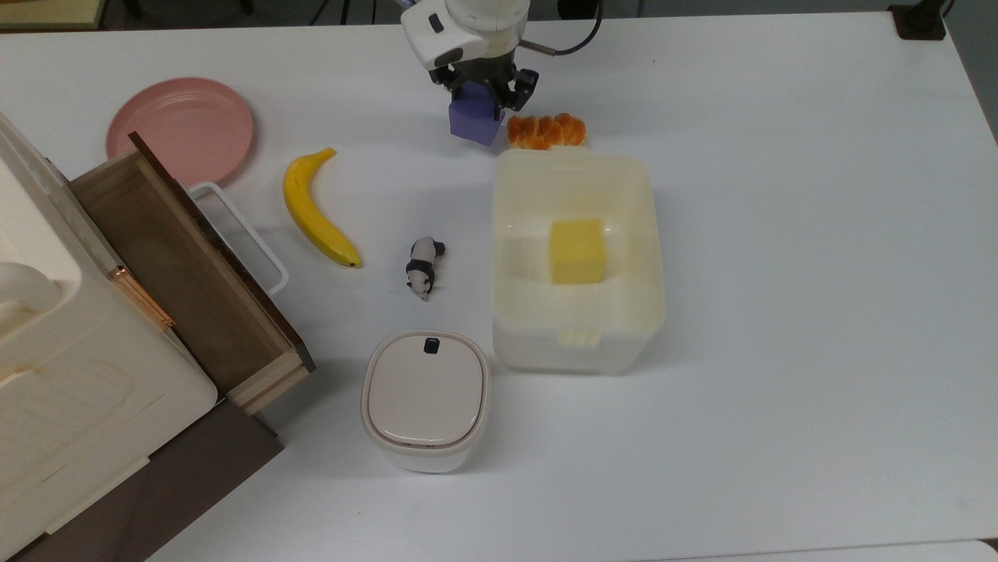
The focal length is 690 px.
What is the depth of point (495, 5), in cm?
66.5
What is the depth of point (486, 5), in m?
0.664
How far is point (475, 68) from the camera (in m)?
0.776
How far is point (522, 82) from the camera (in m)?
0.830
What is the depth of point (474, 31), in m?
0.703
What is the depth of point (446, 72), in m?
0.877
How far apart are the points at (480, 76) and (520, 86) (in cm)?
6.7
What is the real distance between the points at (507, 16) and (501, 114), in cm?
22.7
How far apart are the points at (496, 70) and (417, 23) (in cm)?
10.9
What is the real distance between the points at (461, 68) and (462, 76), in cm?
4.2
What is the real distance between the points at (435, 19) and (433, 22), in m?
0.004
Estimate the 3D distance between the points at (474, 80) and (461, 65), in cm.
6.4
